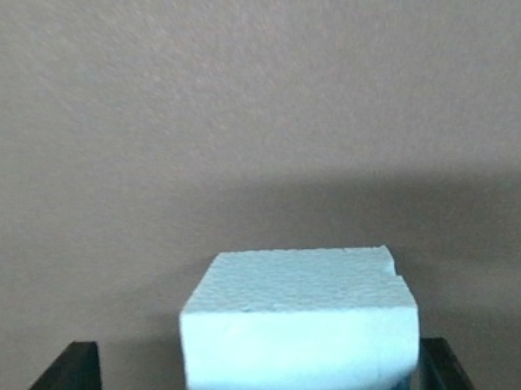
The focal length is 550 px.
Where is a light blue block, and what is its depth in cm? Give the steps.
Position in the image: (302, 338)
Edge pixels: (186, 374), (409, 374)
Apparent span = 409 - 186 = 223 px
True span: about 5.3 cm
Depth = focal length * true span / apparent span = 550 * 5.3 / 223 = 13.1 cm
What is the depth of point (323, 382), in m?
0.13
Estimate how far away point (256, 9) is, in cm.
17.9
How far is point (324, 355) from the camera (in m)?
0.13
